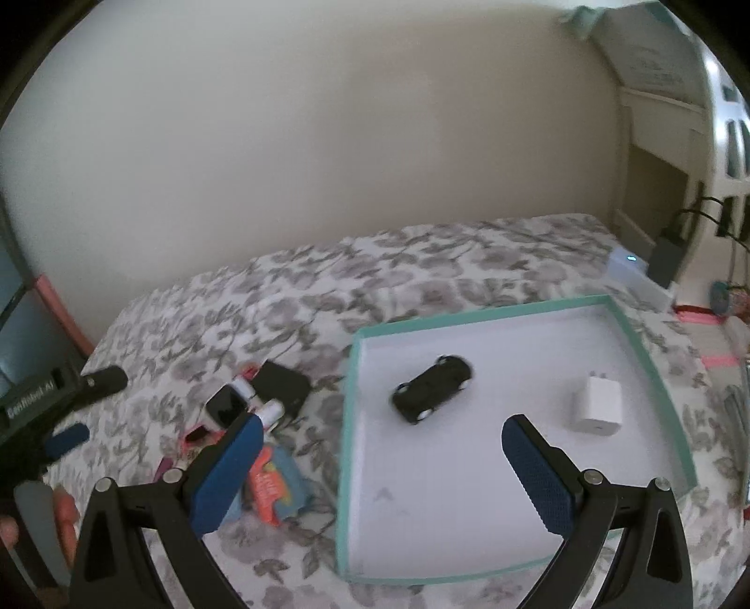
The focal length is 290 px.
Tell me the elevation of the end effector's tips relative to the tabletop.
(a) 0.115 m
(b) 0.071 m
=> (a) 0.115 m
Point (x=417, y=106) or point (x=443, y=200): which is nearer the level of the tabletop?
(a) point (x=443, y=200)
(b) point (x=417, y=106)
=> (a) point (x=443, y=200)
